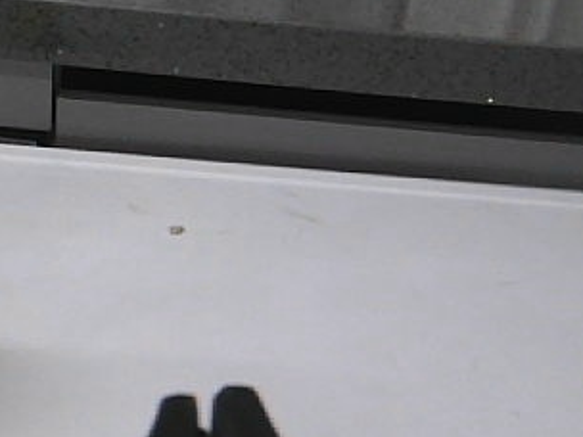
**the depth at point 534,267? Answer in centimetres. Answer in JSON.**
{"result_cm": 52.6}

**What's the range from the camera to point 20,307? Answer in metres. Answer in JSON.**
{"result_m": 0.428}

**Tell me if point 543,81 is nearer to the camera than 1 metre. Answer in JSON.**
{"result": true}

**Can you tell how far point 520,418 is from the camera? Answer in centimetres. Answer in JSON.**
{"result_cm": 40.8}

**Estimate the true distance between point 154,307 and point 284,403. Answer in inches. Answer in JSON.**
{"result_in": 3.4}

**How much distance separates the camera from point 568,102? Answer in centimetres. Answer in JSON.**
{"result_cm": 57.8}

